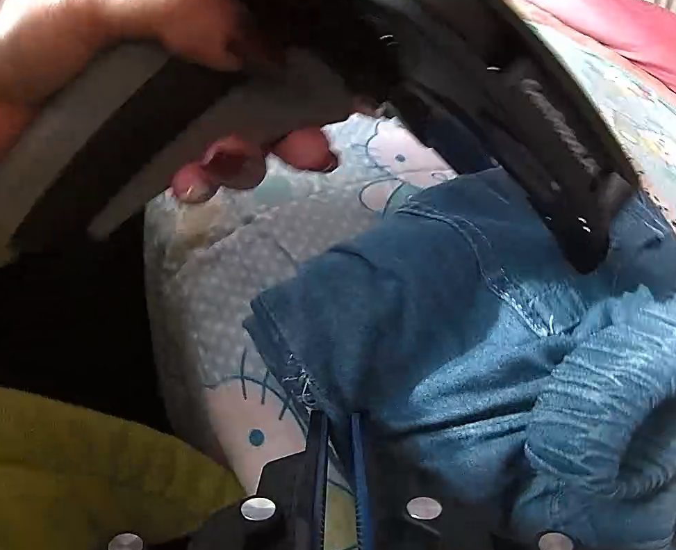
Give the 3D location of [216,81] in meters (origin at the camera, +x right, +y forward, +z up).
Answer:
(-0.029, 0.092, 0.047)

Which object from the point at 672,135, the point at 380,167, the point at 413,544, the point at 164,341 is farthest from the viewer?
the point at 672,135

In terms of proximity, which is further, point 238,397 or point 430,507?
point 238,397

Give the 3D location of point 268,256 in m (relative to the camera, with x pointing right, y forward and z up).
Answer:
(-0.030, 0.180, 0.008)

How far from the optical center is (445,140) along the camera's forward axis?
0.580ft

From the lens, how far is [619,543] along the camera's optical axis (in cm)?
8.5

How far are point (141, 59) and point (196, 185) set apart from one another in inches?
1.80

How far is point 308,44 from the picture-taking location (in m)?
0.078

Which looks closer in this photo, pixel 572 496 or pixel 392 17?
pixel 392 17

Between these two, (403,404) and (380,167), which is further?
(380,167)

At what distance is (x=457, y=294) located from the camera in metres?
0.133

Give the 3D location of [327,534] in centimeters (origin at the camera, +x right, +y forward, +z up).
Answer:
(-0.3, 11.3, -7.9)

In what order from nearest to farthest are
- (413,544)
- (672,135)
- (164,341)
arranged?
(413,544), (164,341), (672,135)

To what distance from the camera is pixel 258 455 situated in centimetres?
13.5

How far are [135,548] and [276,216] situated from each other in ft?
0.516

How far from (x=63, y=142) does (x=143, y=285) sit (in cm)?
12.5

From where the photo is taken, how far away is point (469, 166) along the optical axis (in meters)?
0.186

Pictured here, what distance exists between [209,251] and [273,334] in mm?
70

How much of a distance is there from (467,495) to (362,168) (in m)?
0.166

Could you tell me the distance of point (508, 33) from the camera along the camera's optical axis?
6.9cm

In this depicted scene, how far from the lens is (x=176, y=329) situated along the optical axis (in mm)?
173

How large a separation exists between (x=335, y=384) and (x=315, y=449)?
1.08 inches

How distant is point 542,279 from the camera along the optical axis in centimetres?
13.1
